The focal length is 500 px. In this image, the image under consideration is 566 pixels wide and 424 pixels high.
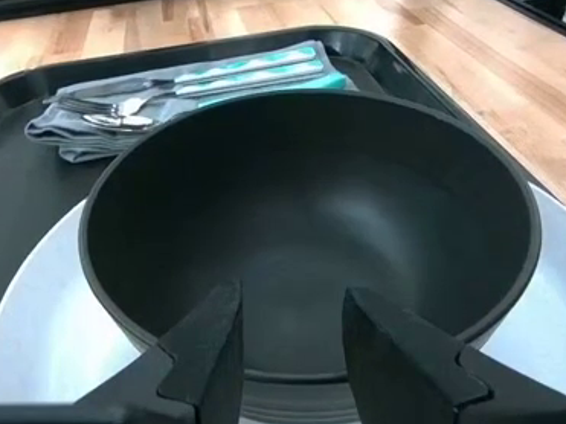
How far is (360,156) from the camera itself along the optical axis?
229 mm

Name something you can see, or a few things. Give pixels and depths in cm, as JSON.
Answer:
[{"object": "black bowl", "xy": [307, 243], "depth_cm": 24.0}]

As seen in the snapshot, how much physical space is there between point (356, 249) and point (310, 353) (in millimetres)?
55

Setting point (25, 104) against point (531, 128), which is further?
point (25, 104)

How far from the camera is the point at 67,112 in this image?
34.2 centimetres

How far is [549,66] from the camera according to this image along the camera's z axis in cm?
41.3

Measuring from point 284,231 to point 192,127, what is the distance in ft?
0.22

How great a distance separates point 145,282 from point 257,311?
0.05 metres

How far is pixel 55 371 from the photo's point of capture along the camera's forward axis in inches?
7.36

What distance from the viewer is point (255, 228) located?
9.47 inches

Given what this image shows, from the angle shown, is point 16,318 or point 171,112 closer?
point 16,318

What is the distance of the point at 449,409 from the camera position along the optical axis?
61 mm

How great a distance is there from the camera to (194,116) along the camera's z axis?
0.702ft

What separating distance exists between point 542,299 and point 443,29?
35.1 cm

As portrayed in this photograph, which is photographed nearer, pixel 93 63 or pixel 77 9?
pixel 93 63

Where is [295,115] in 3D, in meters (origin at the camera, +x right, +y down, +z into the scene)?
(0.005, -0.045, 0.231)

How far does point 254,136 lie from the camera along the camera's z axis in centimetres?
23.1

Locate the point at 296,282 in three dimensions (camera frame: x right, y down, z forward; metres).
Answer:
(0.006, 0.032, 0.225)
